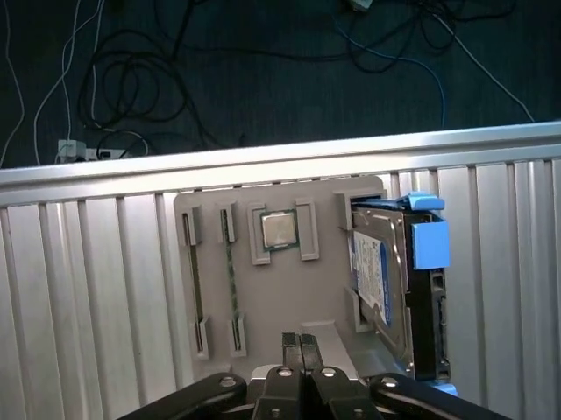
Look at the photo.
Question: width of the processor chip in millimetres?
Answer: 31 mm.

Question: Calculate the distance from the grey holder tray at (263, 306) to the disk at (378, 277). [millimetres]
Answer: 140 mm.

Question: In this picture, how far from the camera is the processor chip in millimetres?
Answer: 336 mm.

